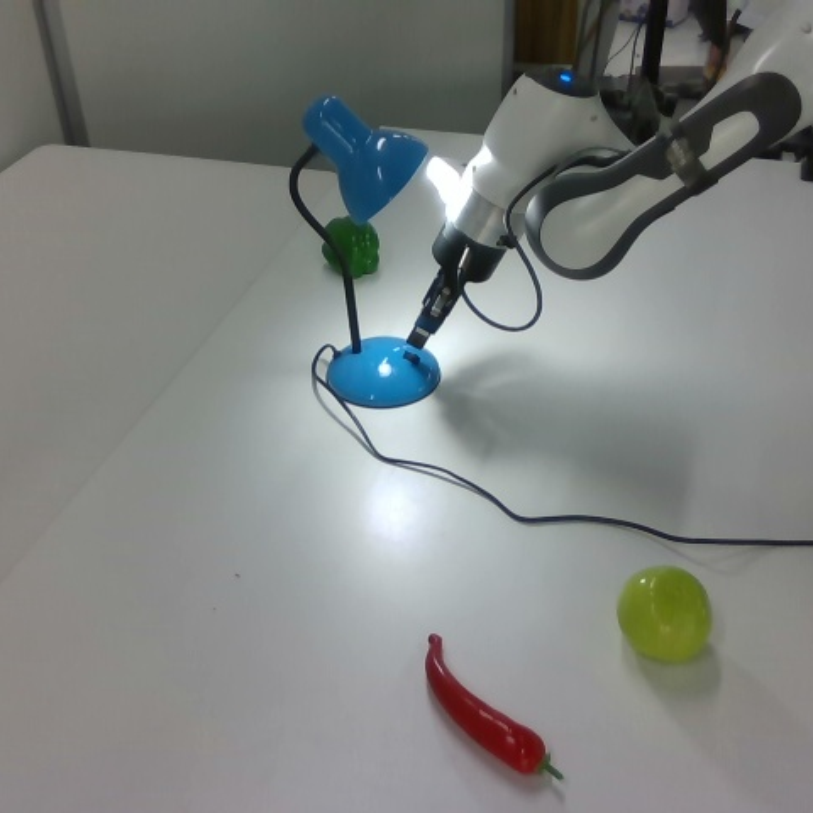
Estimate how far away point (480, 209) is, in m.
1.053
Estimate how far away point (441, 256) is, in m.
1.113
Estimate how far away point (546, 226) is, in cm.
94.7
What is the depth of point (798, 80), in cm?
85.5
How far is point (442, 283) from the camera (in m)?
1.122
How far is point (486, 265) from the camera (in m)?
1.106
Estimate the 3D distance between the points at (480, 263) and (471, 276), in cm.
2.0
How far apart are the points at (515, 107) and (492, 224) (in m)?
0.121
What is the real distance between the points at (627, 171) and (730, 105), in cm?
9.9
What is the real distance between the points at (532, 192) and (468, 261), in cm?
10.4
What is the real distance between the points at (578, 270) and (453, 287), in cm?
19.3
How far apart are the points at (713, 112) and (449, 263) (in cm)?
32.8
